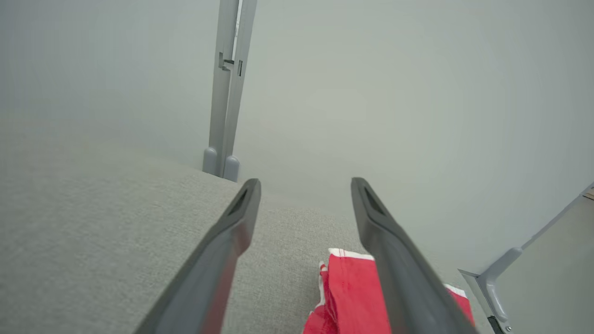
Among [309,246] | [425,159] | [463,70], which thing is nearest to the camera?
[309,246]

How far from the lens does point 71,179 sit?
28.4 cm

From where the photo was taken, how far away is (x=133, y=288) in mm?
202

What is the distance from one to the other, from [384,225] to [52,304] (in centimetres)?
26.4

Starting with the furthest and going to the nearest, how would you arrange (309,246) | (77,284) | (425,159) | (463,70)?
(425,159) > (463,70) > (309,246) > (77,284)

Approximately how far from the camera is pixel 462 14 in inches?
17.54

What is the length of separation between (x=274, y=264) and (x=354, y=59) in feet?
1.497

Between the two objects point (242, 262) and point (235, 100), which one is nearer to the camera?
point (242, 262)

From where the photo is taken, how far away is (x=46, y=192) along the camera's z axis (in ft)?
0.840

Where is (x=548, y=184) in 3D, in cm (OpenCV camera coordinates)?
(68.5, 5.2, 58.8)

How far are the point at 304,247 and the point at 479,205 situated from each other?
62.1 centimetres

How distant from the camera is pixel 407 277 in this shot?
0.064 metres

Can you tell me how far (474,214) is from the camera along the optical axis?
2.170 ft

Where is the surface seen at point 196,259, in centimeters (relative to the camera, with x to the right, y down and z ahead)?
(-2.9, 2.8, 6.6)

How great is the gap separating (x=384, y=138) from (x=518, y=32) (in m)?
0.342

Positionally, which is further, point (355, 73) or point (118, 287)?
point (355, 73)

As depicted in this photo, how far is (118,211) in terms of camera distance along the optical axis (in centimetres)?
26.6

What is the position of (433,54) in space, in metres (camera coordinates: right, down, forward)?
(0.296, -0.240, 0.485)

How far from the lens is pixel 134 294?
0.652 feet

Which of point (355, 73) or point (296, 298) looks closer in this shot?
point (296, 298)

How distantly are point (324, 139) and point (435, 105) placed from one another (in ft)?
0.901

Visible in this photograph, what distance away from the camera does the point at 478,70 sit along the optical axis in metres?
0.489

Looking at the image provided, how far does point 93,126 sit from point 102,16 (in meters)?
0.321
